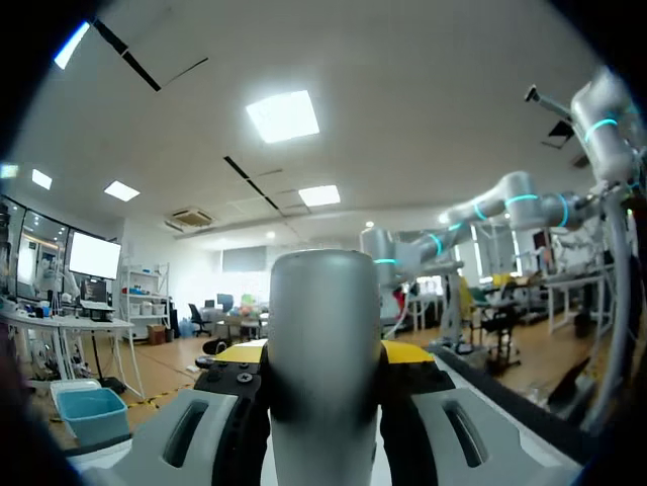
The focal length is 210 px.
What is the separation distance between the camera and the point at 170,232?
428.8 cm

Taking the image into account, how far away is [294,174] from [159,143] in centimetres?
191.0

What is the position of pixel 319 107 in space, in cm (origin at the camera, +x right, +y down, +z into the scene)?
(-8.3, -135.9, 171.5)

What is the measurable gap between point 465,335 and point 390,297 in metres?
2.700

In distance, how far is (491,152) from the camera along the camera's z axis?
7.053 feet

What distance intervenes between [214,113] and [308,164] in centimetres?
140.4

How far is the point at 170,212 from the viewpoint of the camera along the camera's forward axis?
10.864 feet

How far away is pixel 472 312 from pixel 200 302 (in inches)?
245.08

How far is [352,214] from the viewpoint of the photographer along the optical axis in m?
4.190

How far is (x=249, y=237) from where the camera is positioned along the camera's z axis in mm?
4993

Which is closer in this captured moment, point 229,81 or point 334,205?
point 229,81

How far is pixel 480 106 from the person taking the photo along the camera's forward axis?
144.0cm

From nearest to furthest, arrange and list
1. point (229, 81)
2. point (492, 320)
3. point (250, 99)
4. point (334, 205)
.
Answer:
point (229, 81), point (250, 99), point (492, 320), point (334, 205)

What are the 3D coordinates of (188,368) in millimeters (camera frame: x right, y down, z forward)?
(-1942, 1625, 2170)

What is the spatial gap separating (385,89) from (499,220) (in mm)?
4295

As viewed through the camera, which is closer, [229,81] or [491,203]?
[491,203]

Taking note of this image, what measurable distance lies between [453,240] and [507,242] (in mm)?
4687

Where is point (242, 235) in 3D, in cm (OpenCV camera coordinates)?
(-207.0, -36.5, 483.3)

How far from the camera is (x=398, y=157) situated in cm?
256.1

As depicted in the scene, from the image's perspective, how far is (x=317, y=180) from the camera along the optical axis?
3078 mm

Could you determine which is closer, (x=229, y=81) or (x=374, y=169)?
(x=229, y=81)

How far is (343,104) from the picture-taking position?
168.8cm

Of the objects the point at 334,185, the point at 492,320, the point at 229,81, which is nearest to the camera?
the point at 229,81
